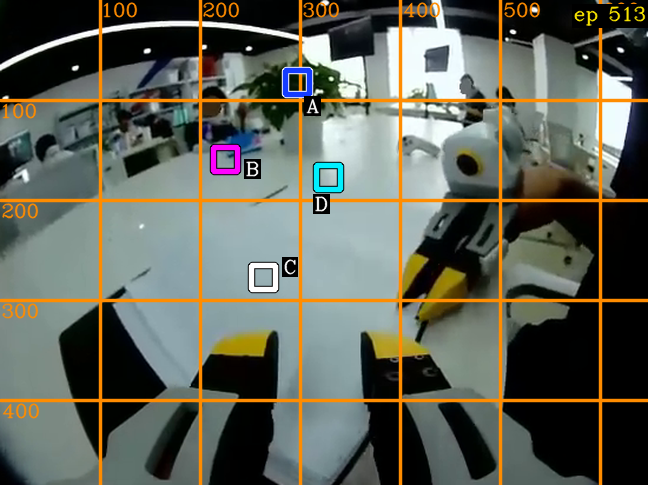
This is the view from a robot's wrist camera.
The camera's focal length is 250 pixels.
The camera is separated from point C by 257 mm.
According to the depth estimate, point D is 517 mm from the camera.
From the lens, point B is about 767 mm away.
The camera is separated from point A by 616 mm.
